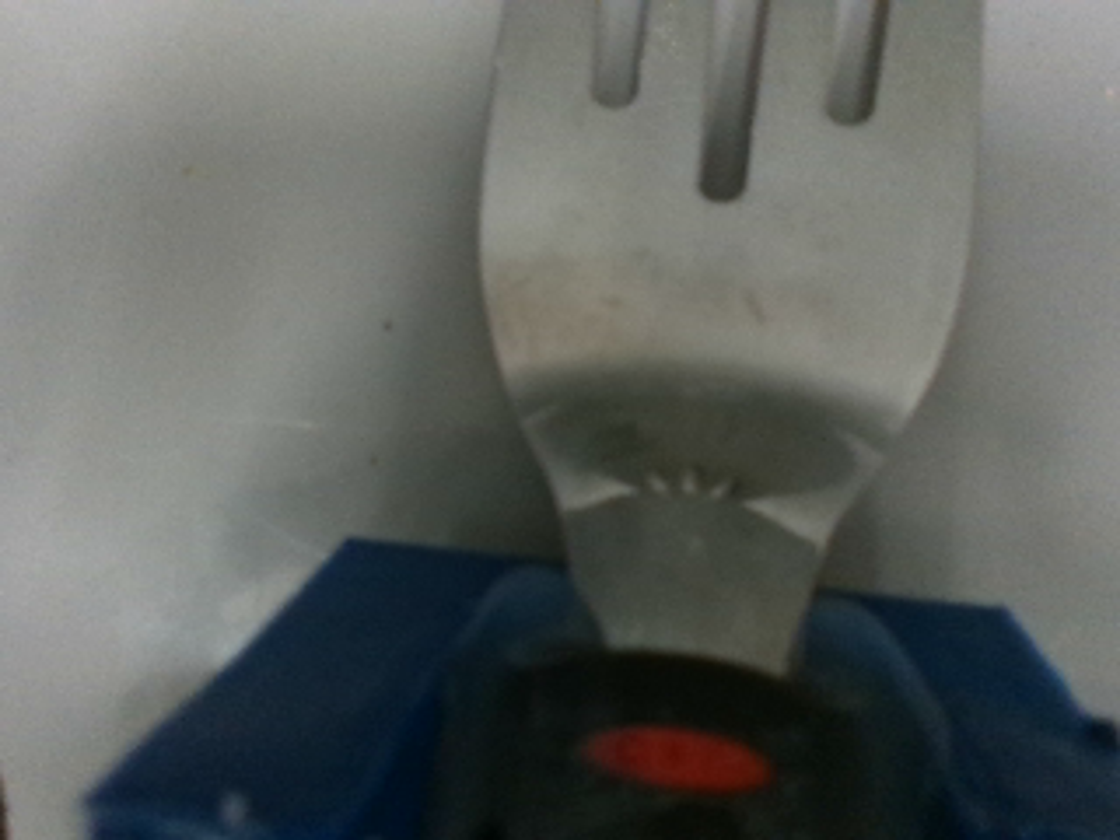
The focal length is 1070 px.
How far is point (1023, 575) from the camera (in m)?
0.089
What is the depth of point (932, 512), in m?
0.090
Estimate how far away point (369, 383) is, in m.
0.096
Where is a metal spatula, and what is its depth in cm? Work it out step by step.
Pixel: (719, 358)
Edges: (495, 336), (943, 336)
Size in the image = 943 - 495 = 448 px
Actual size ≈ 3.8 cm
Depth = focal length × actual size / size in the image = 1070 × 3.8 / 448 = 9.1 cm
